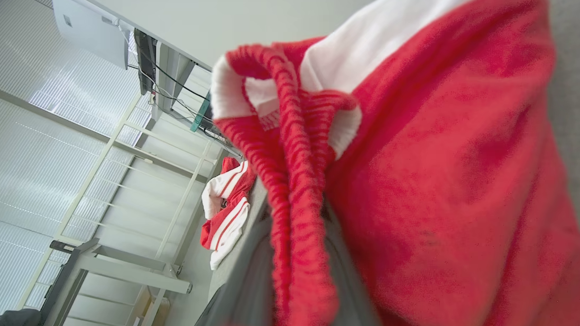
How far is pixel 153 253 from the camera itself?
8.210 feet

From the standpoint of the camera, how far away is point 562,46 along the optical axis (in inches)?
4.26

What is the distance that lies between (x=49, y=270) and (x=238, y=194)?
2.666 metres

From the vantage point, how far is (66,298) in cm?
153.6

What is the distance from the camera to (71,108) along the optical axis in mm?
2284

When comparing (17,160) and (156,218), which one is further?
(156,218)

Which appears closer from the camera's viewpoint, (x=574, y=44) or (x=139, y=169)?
(x=574, y=44)

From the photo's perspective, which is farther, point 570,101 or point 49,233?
point 49,233

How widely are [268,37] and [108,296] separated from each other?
238.1cm

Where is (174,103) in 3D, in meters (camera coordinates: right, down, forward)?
(-0.732, -0.379, 1.666)

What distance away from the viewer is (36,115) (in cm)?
212.7

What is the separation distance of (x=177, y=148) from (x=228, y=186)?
2514mm

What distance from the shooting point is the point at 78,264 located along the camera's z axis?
1.608 metres

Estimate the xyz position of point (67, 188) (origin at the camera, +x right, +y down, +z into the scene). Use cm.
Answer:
(-192.2, 22.4, 224.5)

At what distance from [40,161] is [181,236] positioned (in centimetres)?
133.0

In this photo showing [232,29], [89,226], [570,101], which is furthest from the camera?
[89,226]

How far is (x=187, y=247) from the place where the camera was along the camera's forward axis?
2708mm

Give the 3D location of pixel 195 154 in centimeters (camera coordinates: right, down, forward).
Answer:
(-99.5, -9.6, 276.6)

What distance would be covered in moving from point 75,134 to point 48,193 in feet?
1.760

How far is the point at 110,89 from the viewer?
7.597ft

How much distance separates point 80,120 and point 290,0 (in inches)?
97.84

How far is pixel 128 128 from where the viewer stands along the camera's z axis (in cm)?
249.2

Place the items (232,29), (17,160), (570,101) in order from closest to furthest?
(570,101), (232,29), (17,160)
